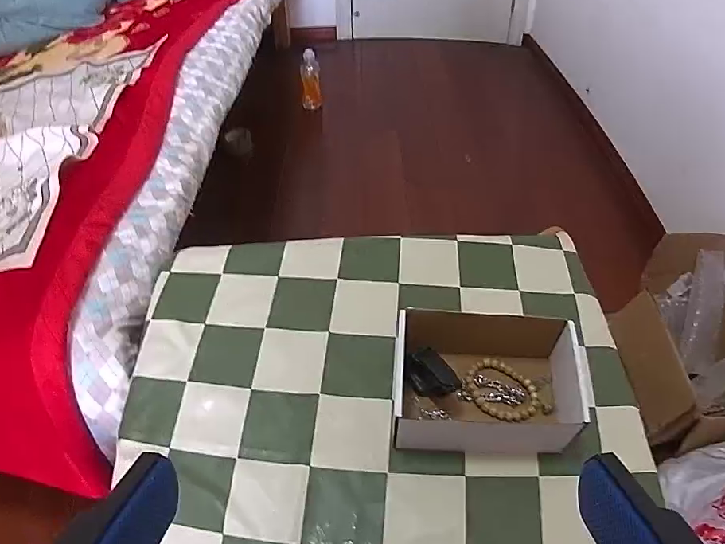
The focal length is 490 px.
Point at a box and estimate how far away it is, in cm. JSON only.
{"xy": [532, 346], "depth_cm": 51.3}
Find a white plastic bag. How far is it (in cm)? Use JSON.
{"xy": [719, 487], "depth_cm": 68.1}
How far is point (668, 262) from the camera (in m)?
0.902
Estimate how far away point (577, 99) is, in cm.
168.7
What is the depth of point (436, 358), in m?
0.471
